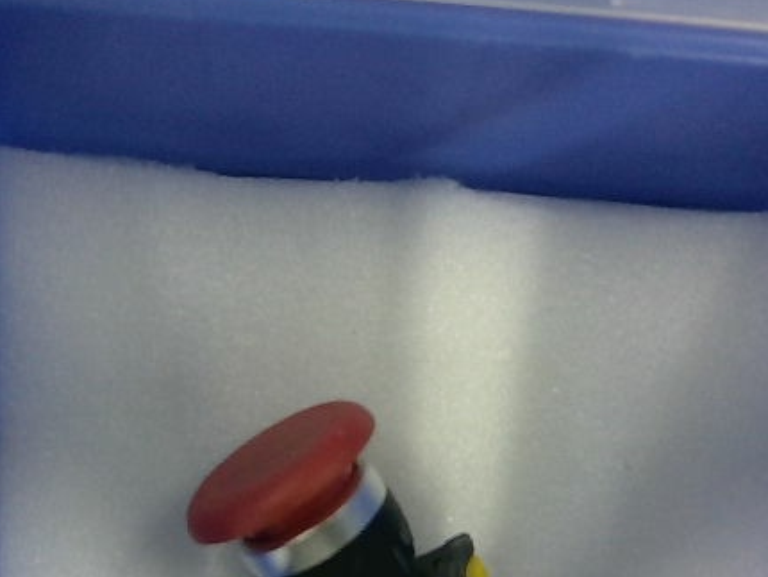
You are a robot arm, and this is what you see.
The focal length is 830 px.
Please, the length of the red button near [295, 474]?
approximately 3.8cm
how far away is the red button near [295, 474] from the camera in this shot
approximately 14.4cm
